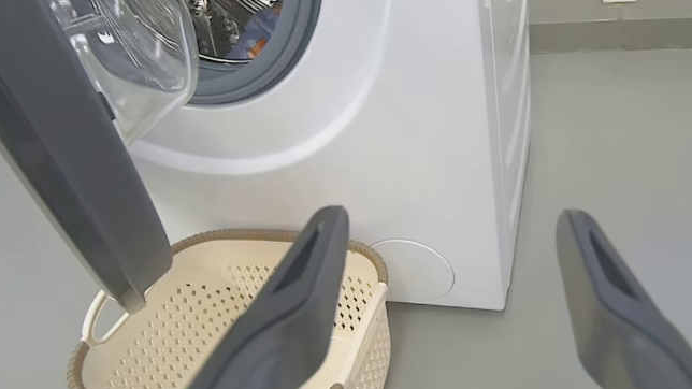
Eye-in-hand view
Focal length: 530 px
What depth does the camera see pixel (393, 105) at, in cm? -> About 45 cm.
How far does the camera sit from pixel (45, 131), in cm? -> About 21 cm.
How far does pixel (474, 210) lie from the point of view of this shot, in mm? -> About 493 mm.
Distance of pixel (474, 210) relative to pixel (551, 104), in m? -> About 0.53 m.
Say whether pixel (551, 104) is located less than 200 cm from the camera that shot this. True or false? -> True.
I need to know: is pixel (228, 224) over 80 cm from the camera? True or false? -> False.
